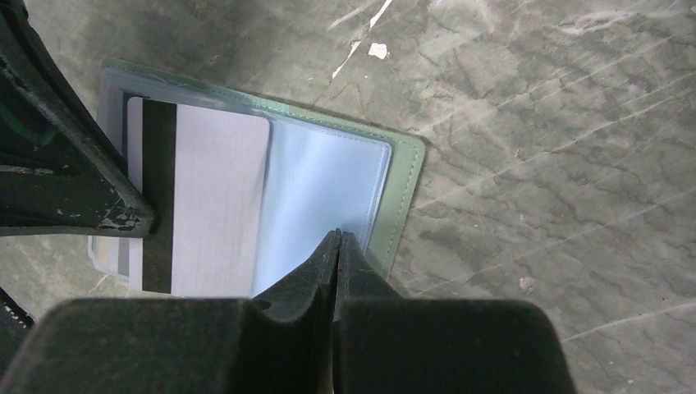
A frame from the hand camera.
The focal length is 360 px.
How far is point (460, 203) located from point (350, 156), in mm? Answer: Approximately 49mm.
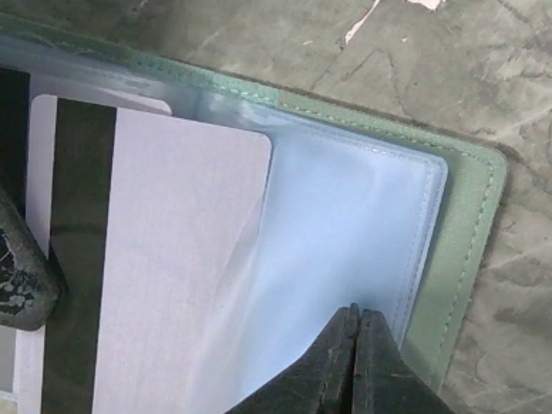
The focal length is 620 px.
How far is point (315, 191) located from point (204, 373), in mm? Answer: Approximately 61mm.
